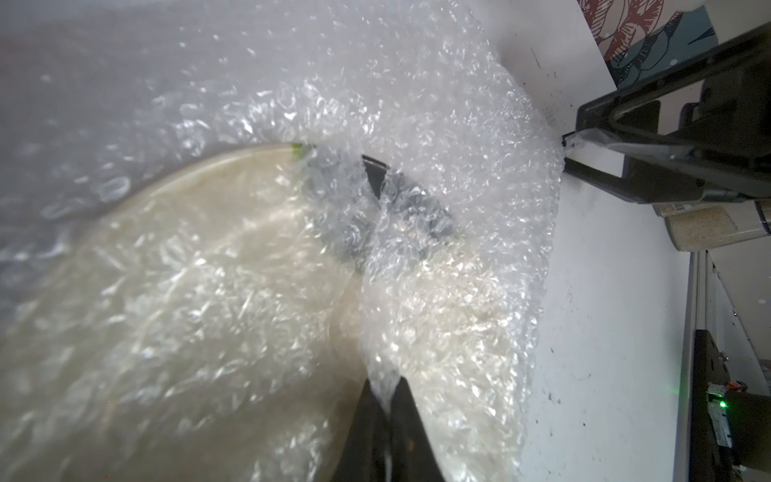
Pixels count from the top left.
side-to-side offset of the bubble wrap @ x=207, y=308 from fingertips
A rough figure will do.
left by 5 centimeters
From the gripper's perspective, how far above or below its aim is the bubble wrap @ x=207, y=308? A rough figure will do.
up by 4 centimeters
